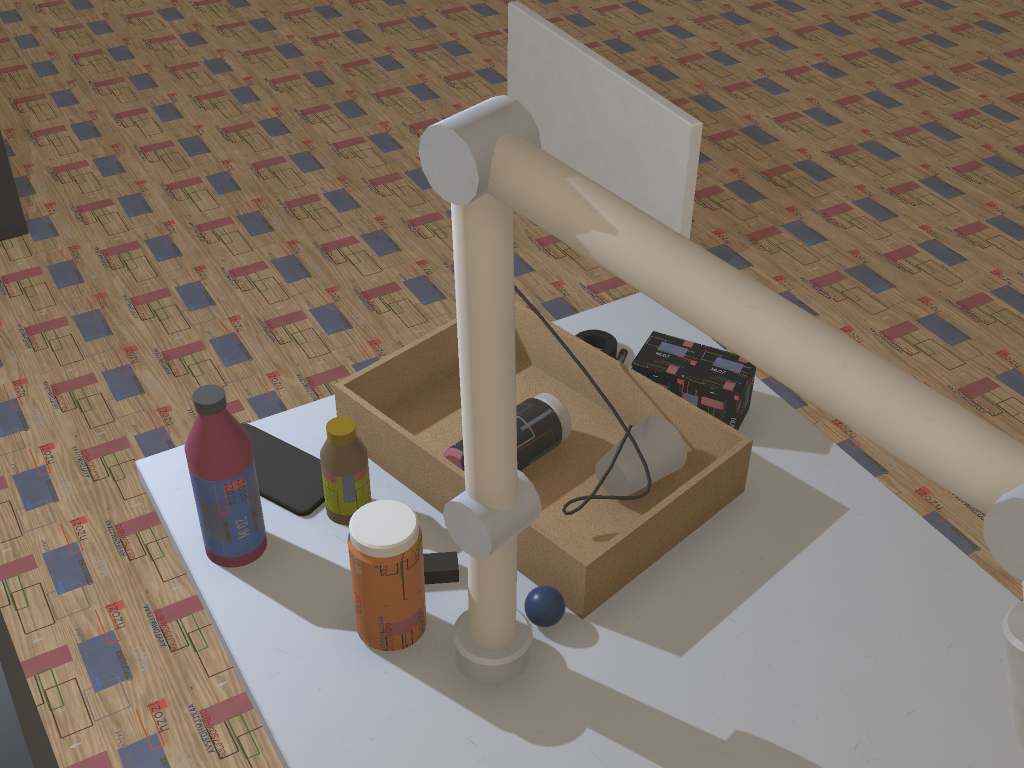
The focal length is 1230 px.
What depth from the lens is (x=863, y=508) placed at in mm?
1327

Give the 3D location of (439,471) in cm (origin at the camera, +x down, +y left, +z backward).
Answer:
(9.1, 7.5, -127.8)

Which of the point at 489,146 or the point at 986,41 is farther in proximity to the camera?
the point at 986,41

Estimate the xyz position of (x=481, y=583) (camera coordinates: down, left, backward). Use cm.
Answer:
(17.4, 2.7, -107.6)

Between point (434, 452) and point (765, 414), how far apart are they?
0.42 metres

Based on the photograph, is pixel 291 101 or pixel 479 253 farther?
pixel 291 101

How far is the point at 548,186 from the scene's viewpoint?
31.39 inches

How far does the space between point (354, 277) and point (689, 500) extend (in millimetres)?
1975

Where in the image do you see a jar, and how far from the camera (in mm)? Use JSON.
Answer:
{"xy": [387, 575], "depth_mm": 1097}

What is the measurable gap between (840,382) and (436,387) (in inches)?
32.24

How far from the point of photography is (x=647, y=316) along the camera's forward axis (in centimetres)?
160.3

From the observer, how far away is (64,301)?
3.01 meters

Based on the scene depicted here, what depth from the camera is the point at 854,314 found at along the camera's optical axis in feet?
9.83

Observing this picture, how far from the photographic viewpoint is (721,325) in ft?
2.44

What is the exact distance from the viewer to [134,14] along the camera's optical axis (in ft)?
14.49

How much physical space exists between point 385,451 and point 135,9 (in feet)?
11.91

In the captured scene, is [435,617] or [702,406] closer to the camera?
[435,617]

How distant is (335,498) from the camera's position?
4.192 ft
